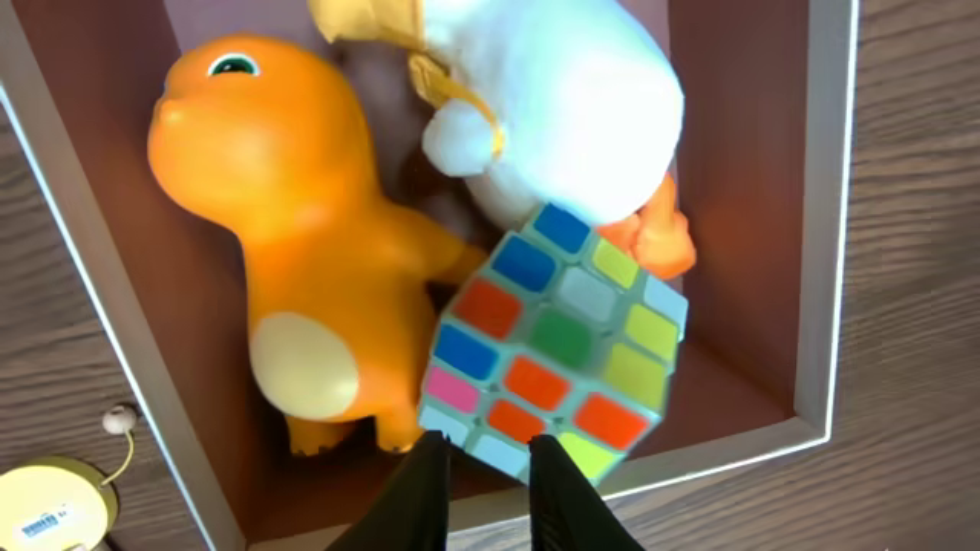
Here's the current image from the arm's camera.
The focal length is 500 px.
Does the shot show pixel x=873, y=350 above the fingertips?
yes
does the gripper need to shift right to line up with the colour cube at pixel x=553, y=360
yes
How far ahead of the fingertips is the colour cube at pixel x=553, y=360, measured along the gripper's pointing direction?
about 38 mm
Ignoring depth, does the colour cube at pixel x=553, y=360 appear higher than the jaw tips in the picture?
yes
